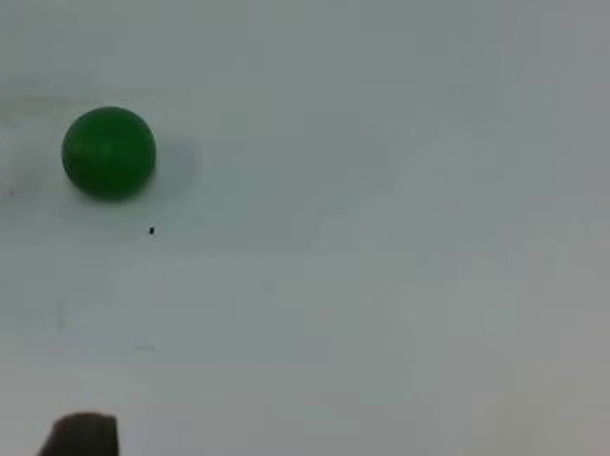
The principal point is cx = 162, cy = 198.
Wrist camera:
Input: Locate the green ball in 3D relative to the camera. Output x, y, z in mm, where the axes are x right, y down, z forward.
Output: [-25, -26, 491]
